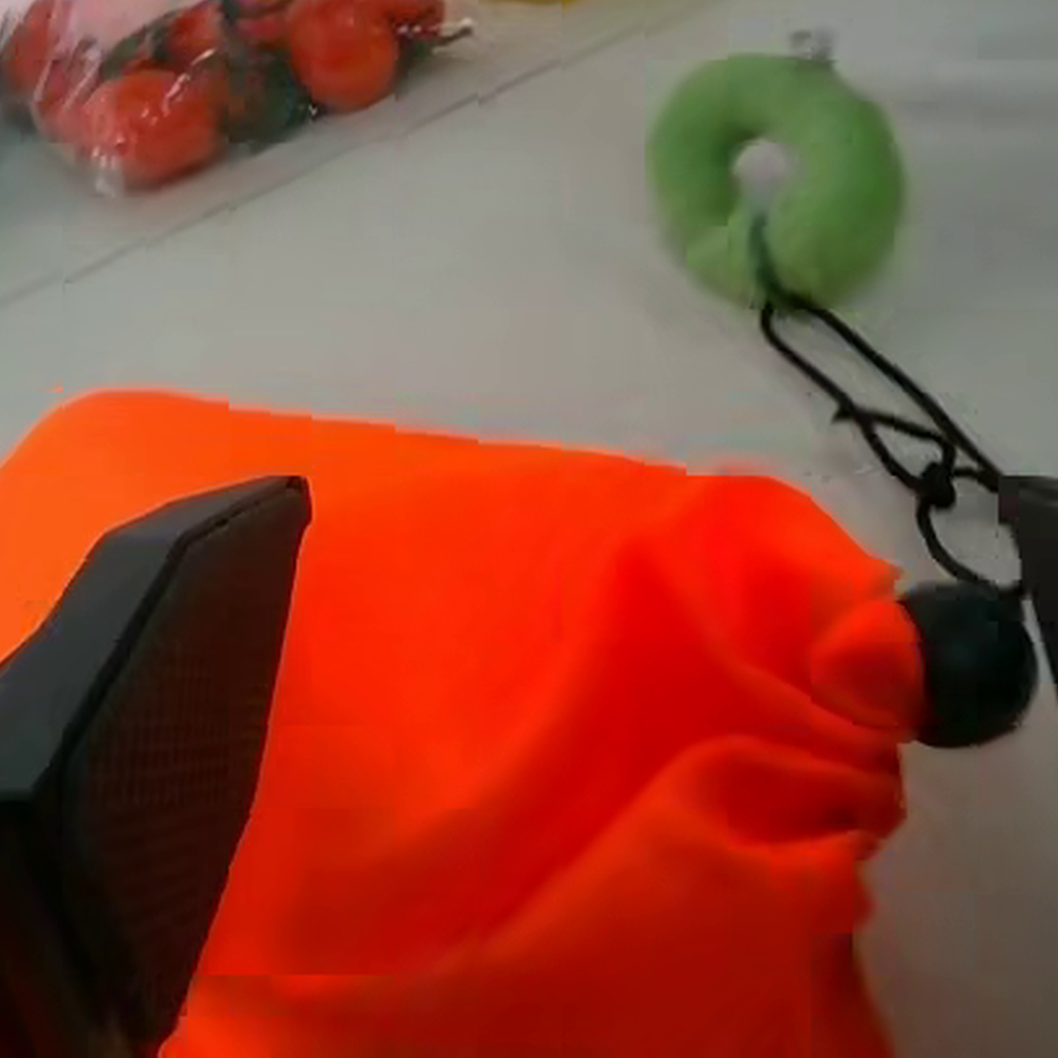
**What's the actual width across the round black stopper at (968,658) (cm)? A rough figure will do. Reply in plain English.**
The estimated width of the round black stopper at (968,658) is 1 cm.

